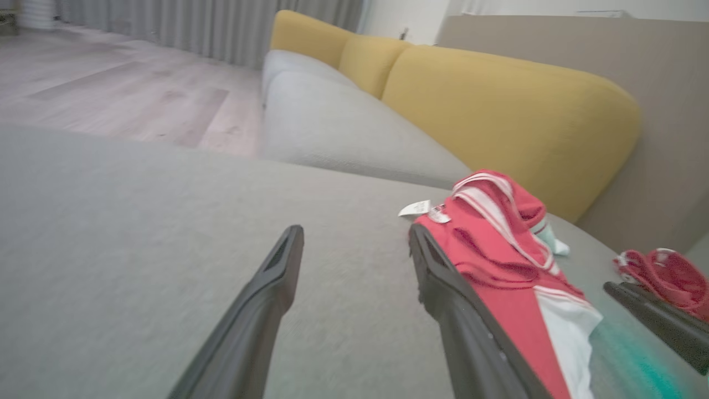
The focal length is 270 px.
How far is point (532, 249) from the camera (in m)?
0.309
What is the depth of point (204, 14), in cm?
267.9
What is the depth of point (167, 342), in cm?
13.5
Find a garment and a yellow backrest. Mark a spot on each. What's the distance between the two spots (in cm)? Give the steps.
Garment: at (483, 219), depth ≈ 33.7 cm
Yellow backrest: at (535, 121), depth ≈ 68.5 cm
Offset across the image ≈ 38.8 cm
Depth offset = 68.5 - 33.7 = 34.8 cm
Distance = √(offset across the image² + depth offset²) = √(38.8² + 34.8²) = 52.1 cm
